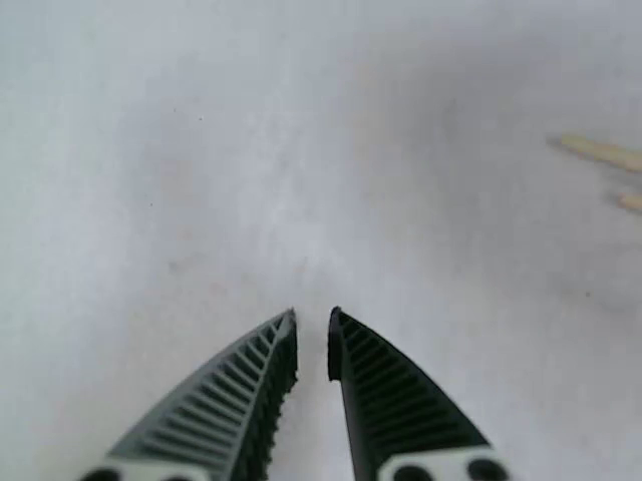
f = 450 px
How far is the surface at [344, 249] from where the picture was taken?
Somewhere near 16.0 cm.
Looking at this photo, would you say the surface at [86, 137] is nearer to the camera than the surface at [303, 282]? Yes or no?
no
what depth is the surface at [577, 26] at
Estimated at 15.8 cm.
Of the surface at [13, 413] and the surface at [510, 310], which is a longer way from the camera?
The surface at [13, 413], it's more distant.
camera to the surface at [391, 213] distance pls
Somewhere near 15.9 cm.
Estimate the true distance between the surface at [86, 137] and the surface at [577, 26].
Approximately 19.9 cm.
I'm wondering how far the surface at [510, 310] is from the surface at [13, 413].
Somewhere around 18.8 cm.
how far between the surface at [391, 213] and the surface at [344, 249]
Estimated: 2.1 cm.
